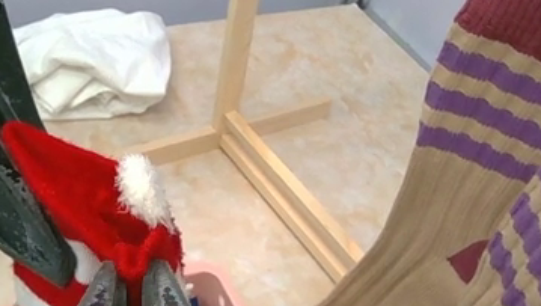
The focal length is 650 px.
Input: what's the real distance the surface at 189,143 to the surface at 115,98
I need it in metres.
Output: 0.096 m
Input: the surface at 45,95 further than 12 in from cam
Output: yes
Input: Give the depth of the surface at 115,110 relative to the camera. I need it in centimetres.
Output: 67.7 cm
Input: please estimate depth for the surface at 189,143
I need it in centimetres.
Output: 65.1 cm
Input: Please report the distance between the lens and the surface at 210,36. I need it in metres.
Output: 0.840 m
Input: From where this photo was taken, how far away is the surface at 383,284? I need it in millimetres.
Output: 397 mm
